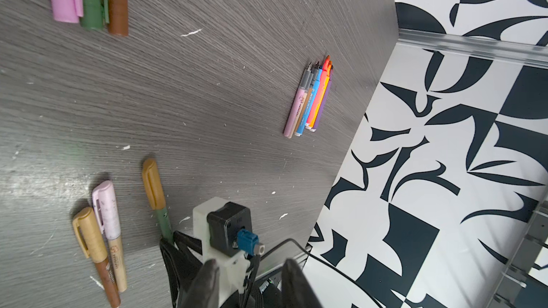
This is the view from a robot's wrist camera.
The distance separating the pink cap at pixel (x=104, y=192) from the fingertips is 16.8 centimetres.
To be in line with the ochre cap at pixel (x=85, y=223), the fingertips should slide 13.8 centimetres to the left.
The approach depth from the fingertips to the ochre cap at pixel (x=85, y=223) is about 9.1 centimetres.
